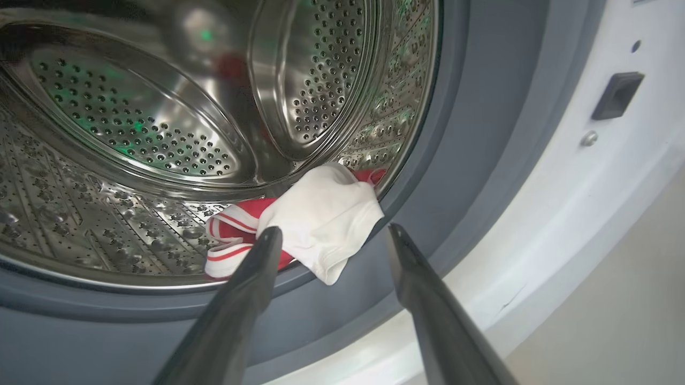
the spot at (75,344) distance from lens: 6.0 in
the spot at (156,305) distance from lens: 7.3 in
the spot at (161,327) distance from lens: 7.0 in
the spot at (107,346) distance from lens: 6.3 in
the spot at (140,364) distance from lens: 6.2 in
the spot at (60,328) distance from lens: 6.1 in
